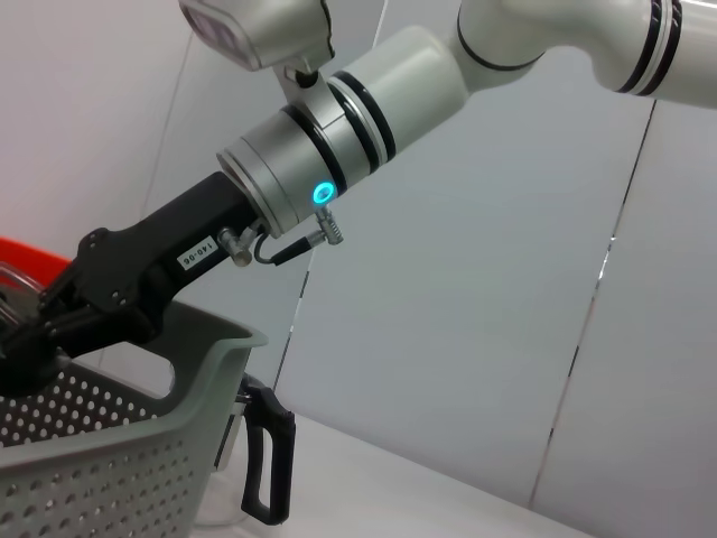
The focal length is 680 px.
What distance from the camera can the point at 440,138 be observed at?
3.200 ft

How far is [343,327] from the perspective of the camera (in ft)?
3.290

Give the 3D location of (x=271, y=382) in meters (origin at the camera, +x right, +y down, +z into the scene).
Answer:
(-0.120, 0.166, 1.034)

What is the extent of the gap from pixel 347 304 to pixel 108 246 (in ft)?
2.117

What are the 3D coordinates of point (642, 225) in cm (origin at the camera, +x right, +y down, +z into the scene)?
(37.5, -6.1, 88.6)

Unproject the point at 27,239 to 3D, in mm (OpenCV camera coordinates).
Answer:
(-252, -27, 536)

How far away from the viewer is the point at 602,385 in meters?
0.886

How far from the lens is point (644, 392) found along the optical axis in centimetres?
86.9

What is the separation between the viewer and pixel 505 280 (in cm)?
93.4

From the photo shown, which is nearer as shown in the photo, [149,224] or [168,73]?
[149,224]

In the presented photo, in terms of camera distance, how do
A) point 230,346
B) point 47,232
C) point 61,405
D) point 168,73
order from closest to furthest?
point 230,346, point 61,405, point 47,232, point 168,73

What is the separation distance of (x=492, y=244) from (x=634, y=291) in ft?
0.623

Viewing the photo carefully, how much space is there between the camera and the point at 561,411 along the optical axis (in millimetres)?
899

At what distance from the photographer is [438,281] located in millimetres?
963

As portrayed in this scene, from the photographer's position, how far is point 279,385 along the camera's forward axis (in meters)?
1.032

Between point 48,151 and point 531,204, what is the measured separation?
24.48 inches

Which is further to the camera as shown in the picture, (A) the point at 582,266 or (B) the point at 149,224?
(A) the point at 582,266

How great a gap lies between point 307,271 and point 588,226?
1.322 feet

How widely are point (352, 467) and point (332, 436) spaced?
0.112 metres

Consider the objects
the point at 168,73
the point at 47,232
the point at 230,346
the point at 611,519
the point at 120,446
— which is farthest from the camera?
the point at 611,519

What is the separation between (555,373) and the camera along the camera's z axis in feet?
2.968

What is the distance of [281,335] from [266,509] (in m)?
0.458

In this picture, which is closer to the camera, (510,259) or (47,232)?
(47,232)
